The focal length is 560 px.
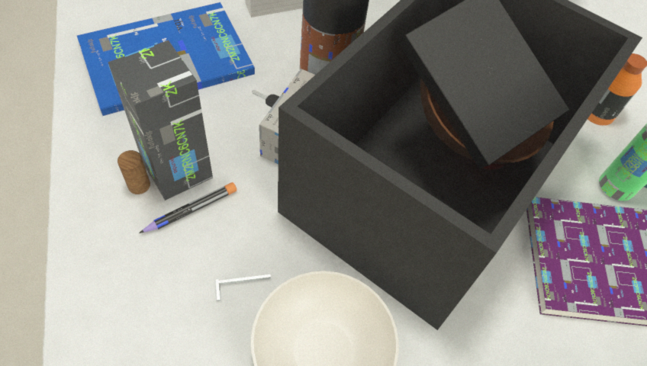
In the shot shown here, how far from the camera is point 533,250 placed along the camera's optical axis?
2.495ft

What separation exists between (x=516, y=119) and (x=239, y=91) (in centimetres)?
42.5

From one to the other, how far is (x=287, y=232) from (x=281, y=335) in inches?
5.64

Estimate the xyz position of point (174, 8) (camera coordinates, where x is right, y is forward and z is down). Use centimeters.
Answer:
(-25.9, 97.1, -30.5)

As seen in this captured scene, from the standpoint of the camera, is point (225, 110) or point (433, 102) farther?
point (225, 110)

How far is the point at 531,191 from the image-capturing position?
0.547 metres

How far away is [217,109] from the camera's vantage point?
33.70 inches

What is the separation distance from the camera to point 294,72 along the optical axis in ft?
2.985

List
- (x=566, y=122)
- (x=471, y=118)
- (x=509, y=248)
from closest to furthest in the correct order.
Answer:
1. (x=471, y=118)
2. (x=509, y=248)
3. (x=566, y=122)

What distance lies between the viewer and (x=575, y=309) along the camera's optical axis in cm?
69.8

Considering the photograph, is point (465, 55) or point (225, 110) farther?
point (225, 110)

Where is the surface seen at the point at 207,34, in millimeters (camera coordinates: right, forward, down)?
(-191, 919, -244)

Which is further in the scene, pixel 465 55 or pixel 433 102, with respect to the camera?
pixel 433 102

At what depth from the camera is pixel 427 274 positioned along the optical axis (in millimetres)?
614

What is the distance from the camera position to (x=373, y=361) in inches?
25.54

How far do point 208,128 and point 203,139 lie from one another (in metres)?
0.130

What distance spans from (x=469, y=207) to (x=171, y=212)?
1.349 feet

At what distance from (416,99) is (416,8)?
202 millimetres

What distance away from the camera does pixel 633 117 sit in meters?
0.910

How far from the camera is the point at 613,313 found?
700 millimetres

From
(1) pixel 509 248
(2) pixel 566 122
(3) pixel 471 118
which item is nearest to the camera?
(3) pixel 471 118

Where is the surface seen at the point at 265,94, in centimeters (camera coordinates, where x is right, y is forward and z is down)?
(-9.2, 87.9, -13.9)

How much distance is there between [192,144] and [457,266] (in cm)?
35.7
